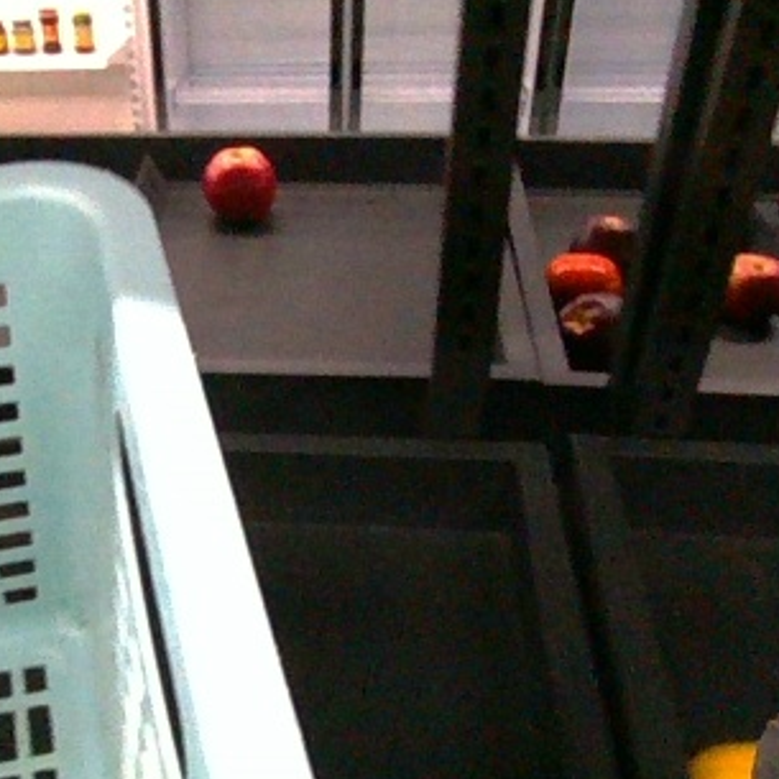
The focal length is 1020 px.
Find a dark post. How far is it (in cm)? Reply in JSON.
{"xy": [484, 149], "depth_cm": 71.6}
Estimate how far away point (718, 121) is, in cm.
68.3
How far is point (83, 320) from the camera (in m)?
0.314
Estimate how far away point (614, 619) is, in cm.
65.3
